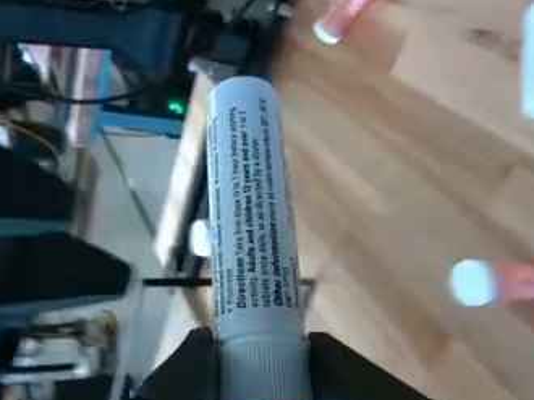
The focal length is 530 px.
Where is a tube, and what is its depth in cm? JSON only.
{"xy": [258, 305], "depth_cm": 10.3}
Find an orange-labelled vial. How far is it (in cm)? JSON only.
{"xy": [334, 25], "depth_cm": 47.8}
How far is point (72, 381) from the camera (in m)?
3.51
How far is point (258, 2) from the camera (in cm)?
56.7
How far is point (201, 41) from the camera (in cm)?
57.3
